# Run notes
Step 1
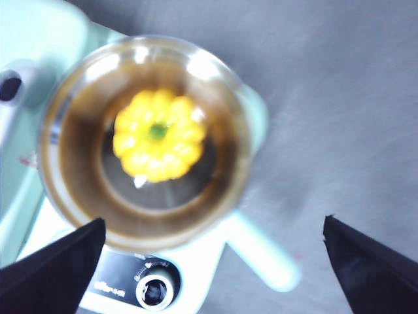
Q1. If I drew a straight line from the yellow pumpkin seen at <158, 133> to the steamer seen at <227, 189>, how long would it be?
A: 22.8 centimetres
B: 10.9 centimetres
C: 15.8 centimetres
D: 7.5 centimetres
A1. D

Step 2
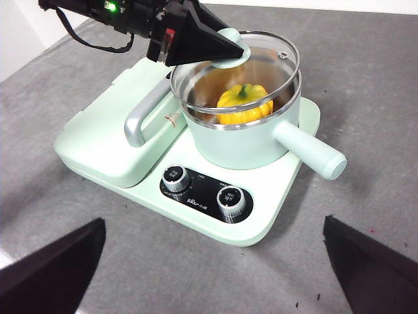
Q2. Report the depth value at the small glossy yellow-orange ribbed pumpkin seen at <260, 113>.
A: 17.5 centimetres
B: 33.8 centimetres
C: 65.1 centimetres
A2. B

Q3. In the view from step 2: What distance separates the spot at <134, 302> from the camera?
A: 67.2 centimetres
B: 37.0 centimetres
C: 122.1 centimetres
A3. B

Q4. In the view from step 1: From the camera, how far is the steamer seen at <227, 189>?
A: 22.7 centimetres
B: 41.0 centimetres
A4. A

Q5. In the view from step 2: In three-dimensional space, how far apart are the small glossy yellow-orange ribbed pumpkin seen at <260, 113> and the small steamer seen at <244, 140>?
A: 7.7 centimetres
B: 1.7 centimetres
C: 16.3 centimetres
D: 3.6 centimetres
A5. D

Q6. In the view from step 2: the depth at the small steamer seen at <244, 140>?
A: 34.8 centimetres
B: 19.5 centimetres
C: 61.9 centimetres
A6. A

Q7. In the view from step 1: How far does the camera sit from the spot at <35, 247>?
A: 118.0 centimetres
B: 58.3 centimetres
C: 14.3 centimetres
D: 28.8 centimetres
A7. D

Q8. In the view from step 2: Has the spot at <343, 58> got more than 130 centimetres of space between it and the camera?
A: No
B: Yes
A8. A

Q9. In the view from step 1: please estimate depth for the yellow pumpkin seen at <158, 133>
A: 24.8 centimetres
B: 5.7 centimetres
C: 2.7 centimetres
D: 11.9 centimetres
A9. A

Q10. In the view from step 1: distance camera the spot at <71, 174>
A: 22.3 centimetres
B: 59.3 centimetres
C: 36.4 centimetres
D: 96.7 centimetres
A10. A

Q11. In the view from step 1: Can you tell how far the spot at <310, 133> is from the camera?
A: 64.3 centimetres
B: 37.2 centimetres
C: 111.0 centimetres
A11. B

